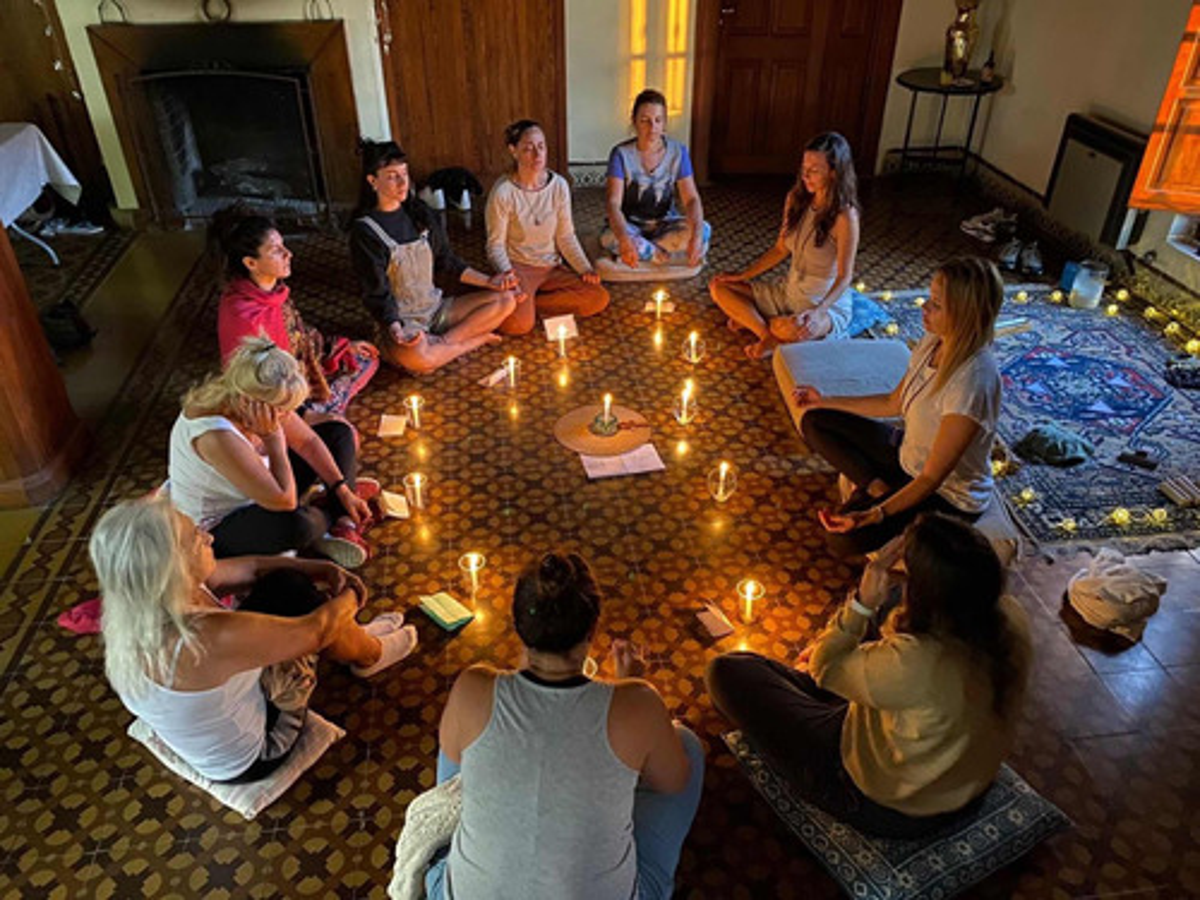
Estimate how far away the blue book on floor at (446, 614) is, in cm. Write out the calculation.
Endpoints: (422, 595), (464, 627)
True size ≈ 17.1 cm
Size in the image = √((464 - 422)² + (627 - 595)²) = 53 px
Focal length ≈ 900 px
Depth = focal length · true size / size in the image = 900 · 17.1 / 53 = 290.4 cm
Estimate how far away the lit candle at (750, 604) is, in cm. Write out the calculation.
Endpoints: (747, 578), (751, 623)
True size ≈ 14.8 cm
Size in the image = √((751 - 747)² + (623 - 578)²) = 45 px
Depth = focal length · true size / size in the image = 900 · 14.8 / 45 = 296.0 cm
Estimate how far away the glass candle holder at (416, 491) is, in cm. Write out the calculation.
Endpoints: (415, 471), (415, 509)
True size ≈ 14.4 cm
Size in the image = 509 - 471 = 38 px
Depth = focal length · true size / size in the image = 900 · 14.4 / 38 = 341.1 cm
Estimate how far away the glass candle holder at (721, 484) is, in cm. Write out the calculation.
Endpoints: (722, 459), (722, 504)
True size ≈ 17.2 cm
Size in the image = 504 - 459 = 45 px
Depth = focal length · true size / size in the image = 900 · 17.2 / 45 = 344.0 cm
